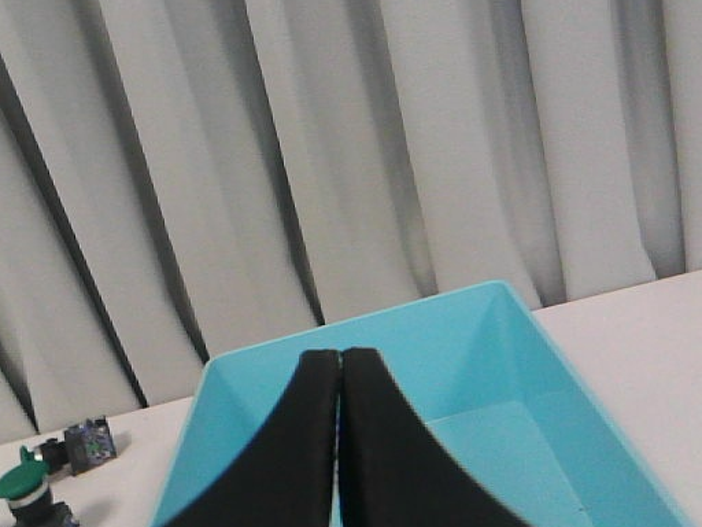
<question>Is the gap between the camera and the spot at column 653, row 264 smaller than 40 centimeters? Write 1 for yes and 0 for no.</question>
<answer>0</answer>
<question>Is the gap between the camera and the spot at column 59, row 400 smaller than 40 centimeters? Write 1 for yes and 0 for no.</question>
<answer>0</answer>
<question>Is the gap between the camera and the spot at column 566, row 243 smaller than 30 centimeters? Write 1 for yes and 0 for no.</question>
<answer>0</answer>
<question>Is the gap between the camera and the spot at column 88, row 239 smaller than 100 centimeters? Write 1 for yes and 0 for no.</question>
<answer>1</answer>
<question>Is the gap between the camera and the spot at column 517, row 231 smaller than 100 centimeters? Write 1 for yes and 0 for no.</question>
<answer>1</answer>
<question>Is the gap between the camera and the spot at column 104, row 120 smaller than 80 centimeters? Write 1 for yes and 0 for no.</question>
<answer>1</answer>
